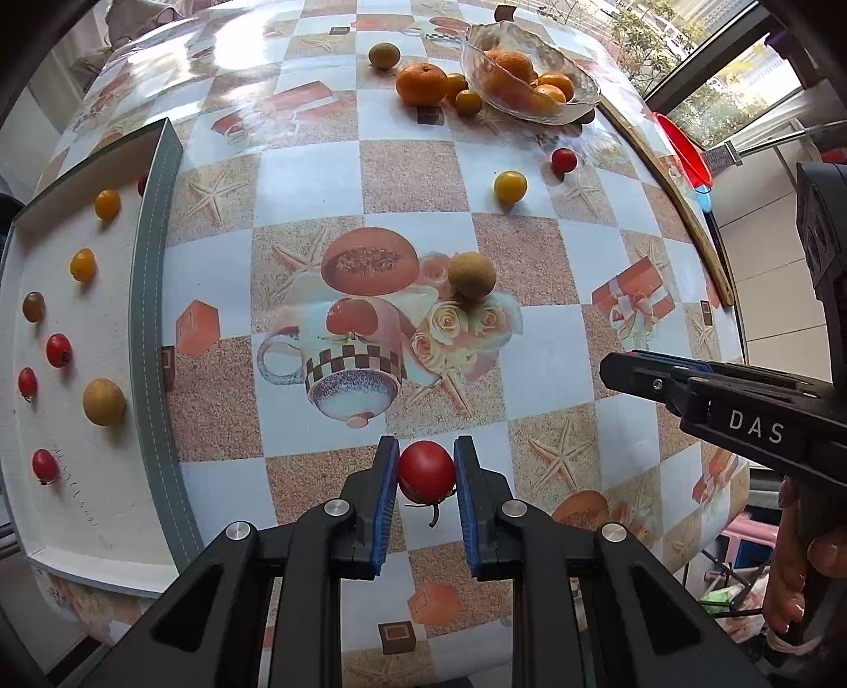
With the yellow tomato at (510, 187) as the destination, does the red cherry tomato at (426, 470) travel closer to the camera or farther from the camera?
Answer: Farther
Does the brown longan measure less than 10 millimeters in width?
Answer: No
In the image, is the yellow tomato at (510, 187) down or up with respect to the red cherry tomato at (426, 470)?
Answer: Up
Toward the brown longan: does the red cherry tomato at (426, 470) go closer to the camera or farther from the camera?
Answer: Farther
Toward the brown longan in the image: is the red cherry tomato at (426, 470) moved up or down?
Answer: Up
